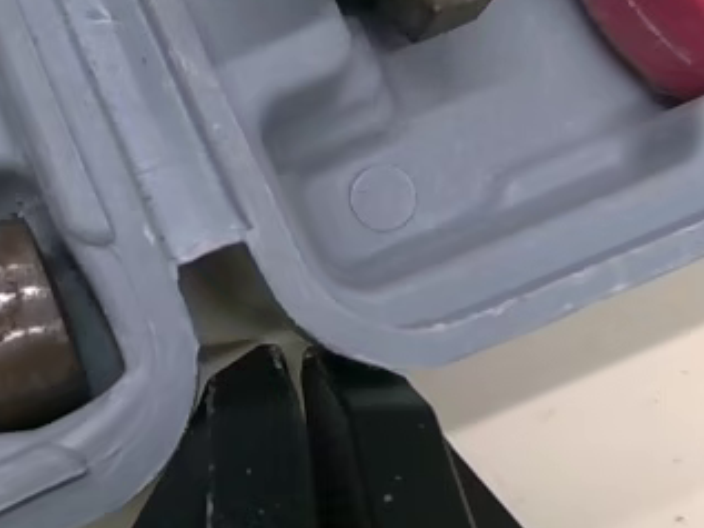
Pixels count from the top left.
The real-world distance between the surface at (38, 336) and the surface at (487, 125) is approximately 5.8 cm.
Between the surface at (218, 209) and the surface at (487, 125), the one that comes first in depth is the surface at (218, 209).
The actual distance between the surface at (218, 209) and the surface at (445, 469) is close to 3.3 cm.
